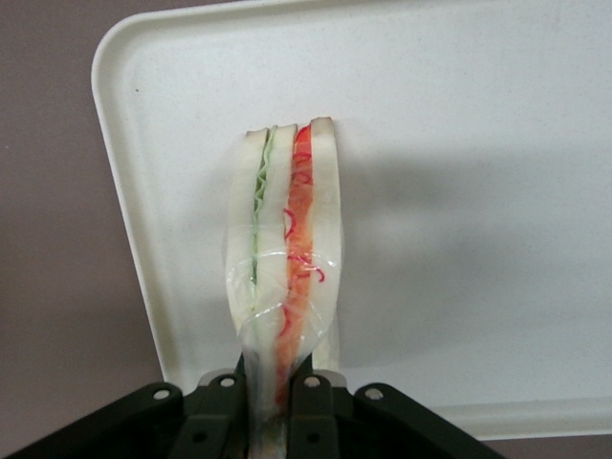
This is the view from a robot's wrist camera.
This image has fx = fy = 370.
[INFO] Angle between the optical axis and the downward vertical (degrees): 16
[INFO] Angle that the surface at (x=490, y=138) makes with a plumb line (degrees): 90
